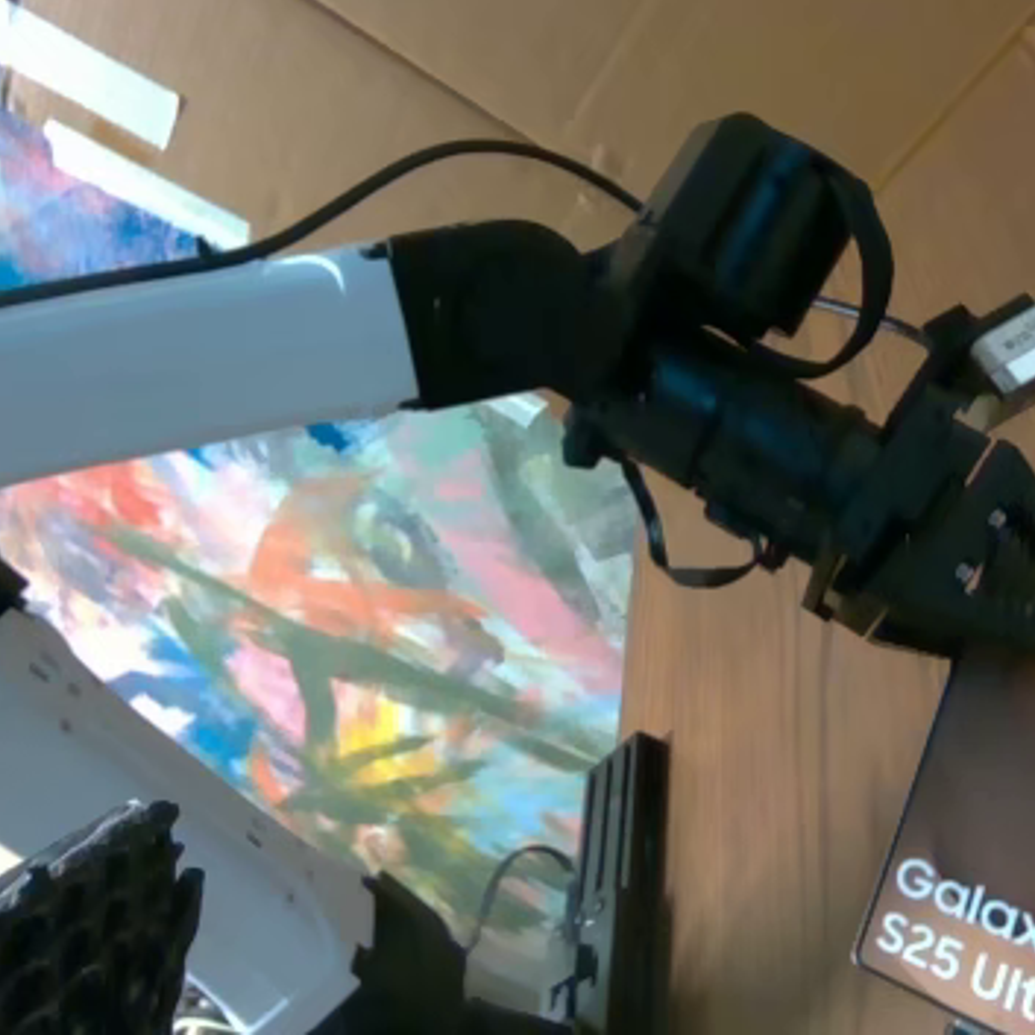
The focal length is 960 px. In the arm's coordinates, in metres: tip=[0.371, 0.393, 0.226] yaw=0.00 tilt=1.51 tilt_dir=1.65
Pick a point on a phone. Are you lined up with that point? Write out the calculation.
Phone: at (1004, 930)
Where the gripper would land, going straight down: right of the picture
Error right in the picture ≈ -0.074 m
Error up in the picture ≈ 0.119 m
Picture right, in the arm's axes = (cos(yaw), sin(yaw)) = (cos(0.00), sin(0.00)) = (1.000, 0.000)
Picture up, in the arm's axes = (-sin(yaw), cos(yaw)) = (0.000, 1.000)
Move = error right × picture right + error up × picture up = -0.074 × (1.000, 0.000) + 0.119 × (0.000, 1.000) = (-0.074, 0.119) m
New position = tip + move = (0.371, 0.393) + (-0.074, 0.119) = (0.297, 0.512) m
Distance to move = √((-0.074)² + 0.119²) = 0.140 m
Lined up (within 0.02 m)? 0.140 ≥ 0.02, so no
